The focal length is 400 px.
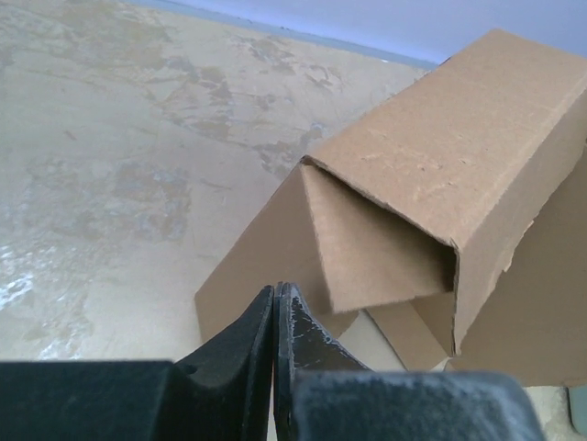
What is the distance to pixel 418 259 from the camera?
144 mm

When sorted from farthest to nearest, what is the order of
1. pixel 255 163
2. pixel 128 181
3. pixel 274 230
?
pixel 255 163 > pixel 128 181 > pixel 274 230

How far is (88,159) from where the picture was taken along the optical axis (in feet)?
1.247

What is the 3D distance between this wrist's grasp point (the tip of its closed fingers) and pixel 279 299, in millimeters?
14

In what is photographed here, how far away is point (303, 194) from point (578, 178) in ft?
0.668

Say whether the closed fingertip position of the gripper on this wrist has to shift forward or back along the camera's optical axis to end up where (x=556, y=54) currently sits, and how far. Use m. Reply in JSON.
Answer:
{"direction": "forward", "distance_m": 0.067}

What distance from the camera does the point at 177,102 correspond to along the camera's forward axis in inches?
17.33

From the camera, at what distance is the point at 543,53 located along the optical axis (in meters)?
0.215

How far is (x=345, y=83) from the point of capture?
1.819 feet

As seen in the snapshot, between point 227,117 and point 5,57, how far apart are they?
221 mm

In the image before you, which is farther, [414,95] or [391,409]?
[414,95]

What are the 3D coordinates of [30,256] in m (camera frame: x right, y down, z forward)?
(-0.220, 0.030, 0.332)

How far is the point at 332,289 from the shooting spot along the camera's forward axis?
131mm

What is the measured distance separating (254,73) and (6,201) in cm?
30.4

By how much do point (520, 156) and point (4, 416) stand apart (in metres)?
0.173

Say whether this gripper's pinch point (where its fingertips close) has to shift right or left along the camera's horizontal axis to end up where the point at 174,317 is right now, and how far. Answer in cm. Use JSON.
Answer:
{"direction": "left", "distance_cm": 10.3}

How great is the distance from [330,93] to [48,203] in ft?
1.185

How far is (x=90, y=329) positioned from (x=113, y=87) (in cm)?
24.8

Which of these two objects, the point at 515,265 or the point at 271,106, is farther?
the point at 271,106

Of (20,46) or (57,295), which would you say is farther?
(20,46)

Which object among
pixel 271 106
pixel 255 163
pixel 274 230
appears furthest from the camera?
pixel 271 106

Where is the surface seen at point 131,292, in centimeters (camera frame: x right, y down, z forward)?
(-14.4, 6.4, 35.1)

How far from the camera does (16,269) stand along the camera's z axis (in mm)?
325

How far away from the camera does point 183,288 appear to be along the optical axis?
0.370 meters

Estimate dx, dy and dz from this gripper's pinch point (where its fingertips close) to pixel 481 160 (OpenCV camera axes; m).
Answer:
(0.078, -0.049, 0.003)

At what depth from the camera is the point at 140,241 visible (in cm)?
37.1

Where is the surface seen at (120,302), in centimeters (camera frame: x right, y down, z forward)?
(-15.1, 7.2, 34.5)
